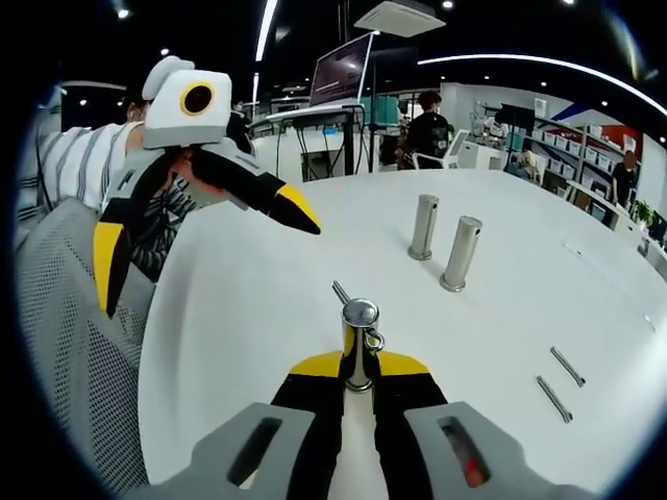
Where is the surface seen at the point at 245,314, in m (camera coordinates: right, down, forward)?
(-0.083, 0.048, 0.163)

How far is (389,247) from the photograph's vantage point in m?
0.244

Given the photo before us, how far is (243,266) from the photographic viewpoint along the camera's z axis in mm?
218

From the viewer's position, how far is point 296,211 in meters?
0.168

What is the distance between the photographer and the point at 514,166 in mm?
2859

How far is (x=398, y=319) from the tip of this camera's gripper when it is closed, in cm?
5.1

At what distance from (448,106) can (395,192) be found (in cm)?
602.7

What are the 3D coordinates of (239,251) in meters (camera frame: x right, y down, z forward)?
(-0.128, -0.004, 0.242)

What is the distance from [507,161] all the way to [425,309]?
13.911 feet

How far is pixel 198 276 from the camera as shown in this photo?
0.660 ft

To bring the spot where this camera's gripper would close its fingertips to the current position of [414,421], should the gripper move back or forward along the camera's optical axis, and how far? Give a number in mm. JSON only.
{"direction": "back", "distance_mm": 76}

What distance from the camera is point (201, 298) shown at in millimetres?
175

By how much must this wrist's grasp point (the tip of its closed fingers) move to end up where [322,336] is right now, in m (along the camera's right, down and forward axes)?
(-0.021, -0.004, 0.023)

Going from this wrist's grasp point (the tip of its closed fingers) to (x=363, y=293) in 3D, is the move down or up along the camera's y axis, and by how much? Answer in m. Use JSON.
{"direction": "up", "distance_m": 0.030}

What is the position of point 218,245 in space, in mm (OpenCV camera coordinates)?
(-168, -13, 254)

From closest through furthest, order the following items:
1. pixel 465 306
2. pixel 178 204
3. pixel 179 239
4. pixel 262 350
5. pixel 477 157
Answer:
1. pixel 262 350
2. pixel 465 306
3. pixel 179 239
4. pixel 178 204
5. pixel 477 157

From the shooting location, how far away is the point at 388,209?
33.4cm

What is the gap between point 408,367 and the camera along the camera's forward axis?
0.286ft

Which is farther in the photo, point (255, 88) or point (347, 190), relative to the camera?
point (255, 88)

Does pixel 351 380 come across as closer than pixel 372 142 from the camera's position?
Yes

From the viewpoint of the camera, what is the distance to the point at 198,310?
0.162m

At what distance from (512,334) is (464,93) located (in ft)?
21.101

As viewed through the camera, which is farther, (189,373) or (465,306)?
(465,306)

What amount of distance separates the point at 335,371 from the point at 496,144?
188.26 inches

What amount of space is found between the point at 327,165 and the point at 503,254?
2.304 meters

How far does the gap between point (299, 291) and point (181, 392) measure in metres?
0.131

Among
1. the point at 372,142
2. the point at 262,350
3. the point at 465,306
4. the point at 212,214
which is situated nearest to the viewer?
the point at 262,350
